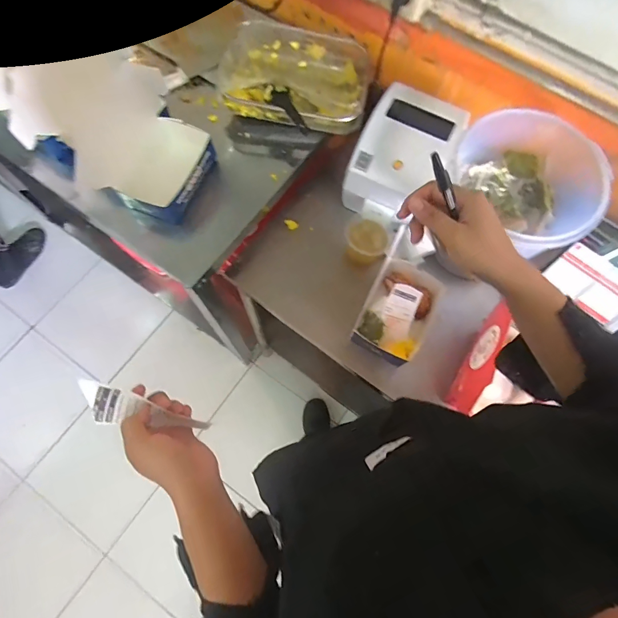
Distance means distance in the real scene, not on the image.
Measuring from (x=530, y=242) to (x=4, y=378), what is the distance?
178.8 centimetres

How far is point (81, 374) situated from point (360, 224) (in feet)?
4.299

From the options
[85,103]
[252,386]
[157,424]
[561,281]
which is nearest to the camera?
[157,424]

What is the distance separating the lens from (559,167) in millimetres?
667

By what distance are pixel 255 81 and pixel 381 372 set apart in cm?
63.4

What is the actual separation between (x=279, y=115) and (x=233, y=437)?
3.491 ft

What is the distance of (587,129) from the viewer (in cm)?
68.8

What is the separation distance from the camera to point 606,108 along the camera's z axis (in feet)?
2.123

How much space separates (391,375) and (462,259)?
39.9cm

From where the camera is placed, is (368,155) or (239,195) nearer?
(368,155)

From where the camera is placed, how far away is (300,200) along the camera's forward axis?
2.723ft

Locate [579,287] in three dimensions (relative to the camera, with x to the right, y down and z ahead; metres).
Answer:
(0.529, -0.043, 0.733)

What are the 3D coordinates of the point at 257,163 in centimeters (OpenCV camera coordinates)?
(-11.8, -33.2, 85.3)

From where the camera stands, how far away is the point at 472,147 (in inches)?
29.46

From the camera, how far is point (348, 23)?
80.6 cm

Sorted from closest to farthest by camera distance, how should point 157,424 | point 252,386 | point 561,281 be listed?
point 157,424 < point 561,281 < point 252,386

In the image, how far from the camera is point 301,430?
1.420 m

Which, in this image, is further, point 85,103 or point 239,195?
point 239,195

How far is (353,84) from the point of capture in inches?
32.27

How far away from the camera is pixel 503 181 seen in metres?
0.756

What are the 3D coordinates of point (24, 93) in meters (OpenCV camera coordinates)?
(-0.478, -0.361, 0.629)

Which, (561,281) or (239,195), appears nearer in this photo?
(561,281)

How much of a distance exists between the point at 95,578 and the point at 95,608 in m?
0.088
